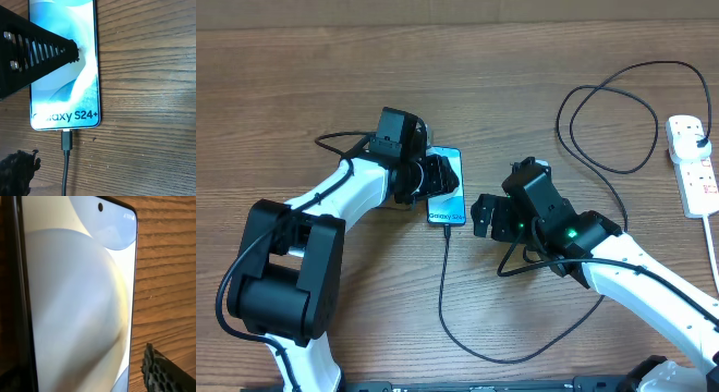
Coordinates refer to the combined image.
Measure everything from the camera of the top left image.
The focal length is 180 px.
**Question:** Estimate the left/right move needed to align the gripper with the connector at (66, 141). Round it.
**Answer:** 6 cm left.

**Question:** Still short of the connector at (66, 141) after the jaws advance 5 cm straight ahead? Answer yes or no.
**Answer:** Yes.

